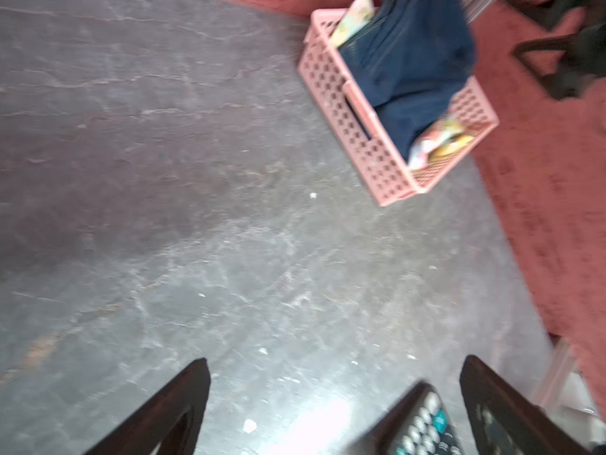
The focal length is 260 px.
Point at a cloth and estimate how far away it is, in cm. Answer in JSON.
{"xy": [429, 65], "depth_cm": 44.4}
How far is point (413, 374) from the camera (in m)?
0.35
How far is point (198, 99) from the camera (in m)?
0.30
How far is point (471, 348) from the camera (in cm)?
42.2
